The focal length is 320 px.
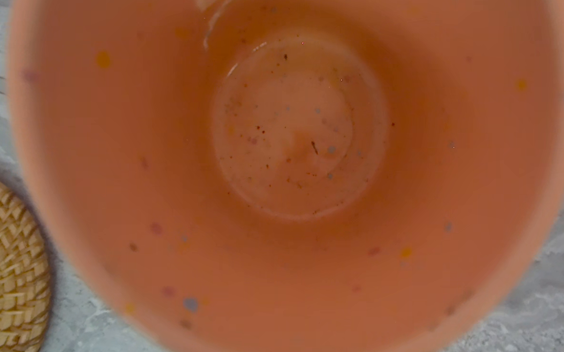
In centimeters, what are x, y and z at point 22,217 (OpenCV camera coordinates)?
(-11.1, 1.6, 14.9)

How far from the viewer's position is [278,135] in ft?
0.44

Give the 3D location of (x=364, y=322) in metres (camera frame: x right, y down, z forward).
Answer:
(0.016, 0.026, 0.063)

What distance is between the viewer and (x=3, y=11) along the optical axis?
5.91 inches

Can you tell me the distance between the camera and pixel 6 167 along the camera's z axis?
154 millimetres

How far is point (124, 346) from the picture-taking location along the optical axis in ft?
0.51

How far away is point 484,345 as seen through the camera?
0.483ft

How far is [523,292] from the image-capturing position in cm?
14.5

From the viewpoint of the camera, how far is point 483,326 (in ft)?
0.48

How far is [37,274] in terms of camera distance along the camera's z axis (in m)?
0.15

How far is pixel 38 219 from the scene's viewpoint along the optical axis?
0.500ft
